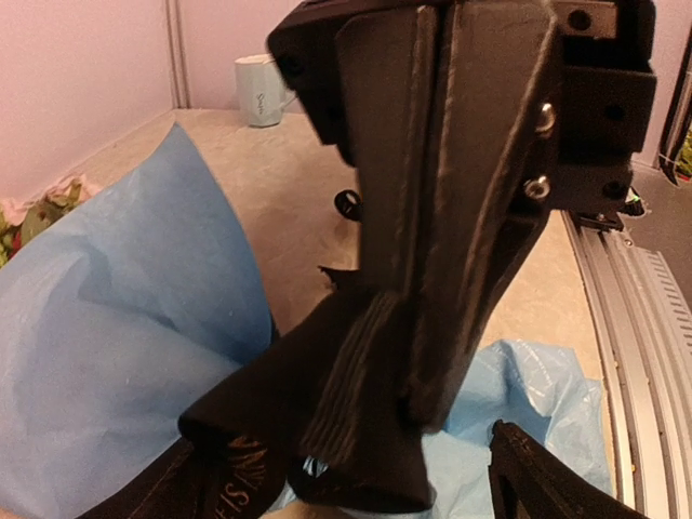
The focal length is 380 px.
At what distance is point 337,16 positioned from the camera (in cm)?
7.5

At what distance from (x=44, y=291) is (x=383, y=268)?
0.652 ft

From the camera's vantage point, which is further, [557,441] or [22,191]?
[22,191]

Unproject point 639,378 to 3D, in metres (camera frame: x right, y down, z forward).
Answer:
(0.222, 0.090, 0.221)

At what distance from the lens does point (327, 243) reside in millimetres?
345

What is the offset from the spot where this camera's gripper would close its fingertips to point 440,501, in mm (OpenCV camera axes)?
(36, 46, 34)

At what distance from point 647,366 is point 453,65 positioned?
301mm

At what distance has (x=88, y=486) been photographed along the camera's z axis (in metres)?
0.123

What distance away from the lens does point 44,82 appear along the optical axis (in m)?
0.417

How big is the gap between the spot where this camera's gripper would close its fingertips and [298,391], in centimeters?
4.9

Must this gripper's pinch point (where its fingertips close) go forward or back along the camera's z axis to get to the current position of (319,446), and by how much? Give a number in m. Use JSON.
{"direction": "back", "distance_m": 0.042}

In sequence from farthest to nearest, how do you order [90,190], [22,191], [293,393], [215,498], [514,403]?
[22,191] → [90,190] → [514,403] → [215,498] → [293,393]

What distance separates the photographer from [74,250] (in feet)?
0.598

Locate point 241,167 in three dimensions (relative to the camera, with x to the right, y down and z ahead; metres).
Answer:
(-0.135, -0.119, 0.469)

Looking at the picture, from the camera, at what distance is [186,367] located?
160mm

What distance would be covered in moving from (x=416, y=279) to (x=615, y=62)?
7.7 cm

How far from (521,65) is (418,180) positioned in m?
0.029

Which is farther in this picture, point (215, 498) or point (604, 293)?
point (604, 293)

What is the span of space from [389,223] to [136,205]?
0.668ft

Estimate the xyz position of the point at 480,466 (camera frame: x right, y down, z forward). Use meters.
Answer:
(0.059, 0.091, 0.145)

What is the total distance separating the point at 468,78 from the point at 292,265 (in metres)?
0.270

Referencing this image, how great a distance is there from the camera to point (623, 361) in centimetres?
23.7

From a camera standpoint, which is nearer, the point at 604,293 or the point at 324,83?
the point at 324,83

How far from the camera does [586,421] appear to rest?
5.81 inches

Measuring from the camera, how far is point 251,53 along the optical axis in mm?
676

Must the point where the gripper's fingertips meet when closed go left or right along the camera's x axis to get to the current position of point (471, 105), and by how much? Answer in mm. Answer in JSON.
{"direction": "right", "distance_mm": 20}

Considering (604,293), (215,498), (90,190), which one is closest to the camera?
(215,498)
